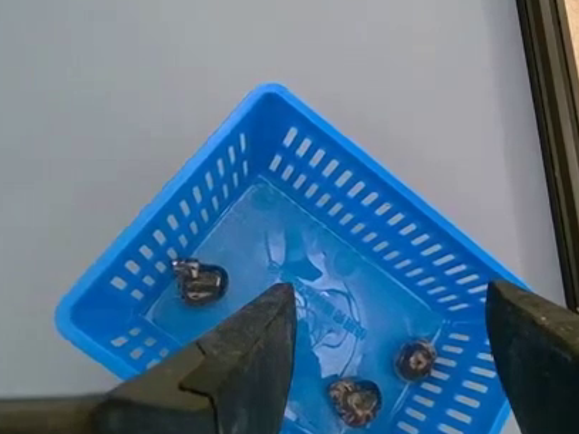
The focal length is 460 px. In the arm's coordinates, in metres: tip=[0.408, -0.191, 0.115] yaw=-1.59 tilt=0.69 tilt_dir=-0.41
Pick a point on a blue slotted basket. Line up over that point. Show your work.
Blue slotted basket: pixel (246, 162)
Spot straight below the gripper: (291, 336)
Error right in the image ≈ -0.027 m
Error up in the image ≈ 0.071 m
Image right, in the arm's axes = (cos(yaw), sin(yaw)) = (cos(-1.59), sin(-1.59)) = (-0.019, -1.000)
Image up, in the arm's axes = (-sin(yaw), cos(yaw)) = (1.000, -0.019)
Move = error right × image right + error up × image up = -0.027 × (-0.019, -1.000) + 0.071 × (1.000, -0.019) = (0.072, 0.026) m
New position = tip + move = (0.408, -0.191) + (0.072, 0.026) = (0.480, -0.165) m
Length of the move = √(0.072² + 0.026²) = 0.077 m
Lined up before moving (within 0.02 m)? 0.077 ≥ 0.02, so no
